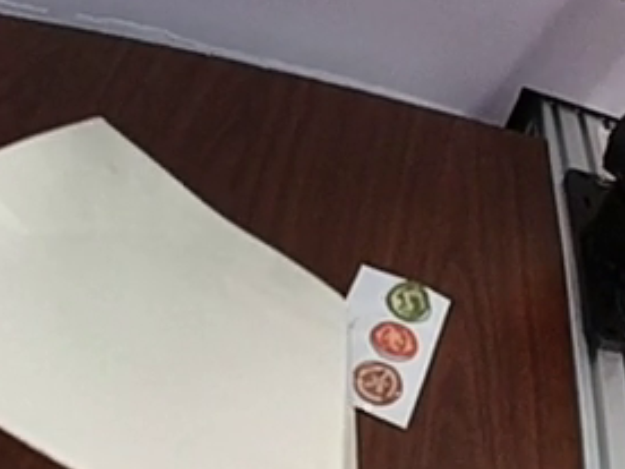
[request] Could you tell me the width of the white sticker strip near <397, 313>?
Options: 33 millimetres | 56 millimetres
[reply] 56 millimetres
